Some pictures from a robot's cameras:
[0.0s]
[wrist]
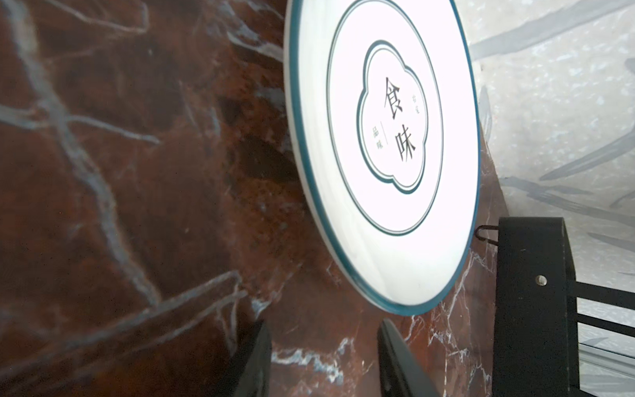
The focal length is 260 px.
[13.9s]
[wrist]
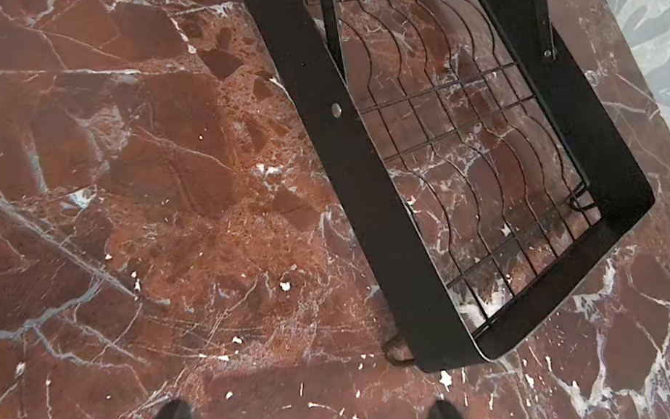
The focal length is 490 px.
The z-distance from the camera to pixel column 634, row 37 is 766 millimetres.
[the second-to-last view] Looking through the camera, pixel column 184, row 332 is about 84 millimetres away.
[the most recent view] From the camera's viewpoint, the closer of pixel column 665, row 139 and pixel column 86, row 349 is pixel column 86, row 349.
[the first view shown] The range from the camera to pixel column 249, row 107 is 98 millimetres.
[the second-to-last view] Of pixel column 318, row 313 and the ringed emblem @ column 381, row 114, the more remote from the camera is the ringed emblem @ column 381, row 114.
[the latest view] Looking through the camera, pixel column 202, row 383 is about 260 millimetres away.
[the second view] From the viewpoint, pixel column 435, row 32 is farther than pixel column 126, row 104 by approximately 191 millimetres.
